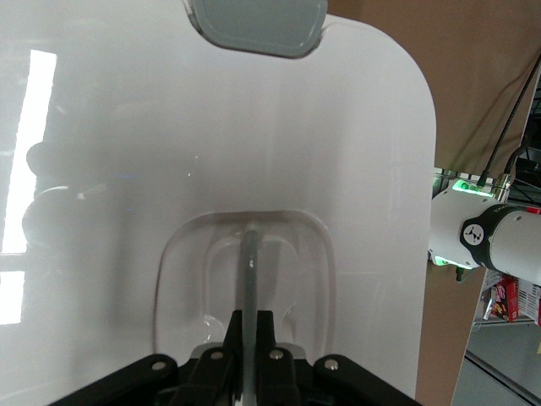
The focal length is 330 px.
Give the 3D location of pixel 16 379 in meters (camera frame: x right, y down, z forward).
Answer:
(-0.117, 0.079, 0.148)

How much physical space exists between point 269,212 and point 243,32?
9.7 centimetres

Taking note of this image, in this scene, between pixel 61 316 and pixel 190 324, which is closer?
pixel 61 316

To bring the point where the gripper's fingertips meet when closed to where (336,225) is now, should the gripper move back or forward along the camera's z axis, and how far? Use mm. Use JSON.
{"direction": "forward", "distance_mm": 38}

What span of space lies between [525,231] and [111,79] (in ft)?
1.919

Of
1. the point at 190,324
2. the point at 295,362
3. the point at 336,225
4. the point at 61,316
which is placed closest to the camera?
the point at 295,362

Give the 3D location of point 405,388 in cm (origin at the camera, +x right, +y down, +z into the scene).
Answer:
(8.9, 12.3, 21.9)

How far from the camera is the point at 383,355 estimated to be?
214 mm

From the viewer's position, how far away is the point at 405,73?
200mm

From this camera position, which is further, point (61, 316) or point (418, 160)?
point (418, 160)

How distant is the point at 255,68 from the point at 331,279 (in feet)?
0.430

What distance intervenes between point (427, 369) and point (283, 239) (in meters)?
0.771

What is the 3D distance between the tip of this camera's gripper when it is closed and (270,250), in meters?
0.047

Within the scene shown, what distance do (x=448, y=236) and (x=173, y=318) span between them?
22.92 inches

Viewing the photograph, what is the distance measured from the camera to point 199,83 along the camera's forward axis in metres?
0.170

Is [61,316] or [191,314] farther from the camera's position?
[191,314]

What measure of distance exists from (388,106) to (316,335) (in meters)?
0.148

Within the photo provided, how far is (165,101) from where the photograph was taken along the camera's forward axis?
166 millimetres

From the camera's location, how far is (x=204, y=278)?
18.3 centimetres

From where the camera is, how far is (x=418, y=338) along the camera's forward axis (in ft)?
0.724

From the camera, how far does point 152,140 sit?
0.547 feet

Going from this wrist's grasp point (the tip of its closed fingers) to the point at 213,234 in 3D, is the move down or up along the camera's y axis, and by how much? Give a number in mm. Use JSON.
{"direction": "up", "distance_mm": 47}

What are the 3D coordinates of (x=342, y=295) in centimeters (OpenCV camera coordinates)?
(4.4, 5.6, 20.5)

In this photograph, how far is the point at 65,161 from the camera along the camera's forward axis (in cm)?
15.3

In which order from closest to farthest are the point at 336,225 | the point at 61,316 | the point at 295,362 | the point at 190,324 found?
1. the point at 295,362
2. the point at 61,316
3. the point at 190,324
4. the point at 336,225

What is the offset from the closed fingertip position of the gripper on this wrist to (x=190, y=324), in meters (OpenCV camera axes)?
(-0.036, 0.003, 0.017)

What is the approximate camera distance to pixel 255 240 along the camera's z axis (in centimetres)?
17.4
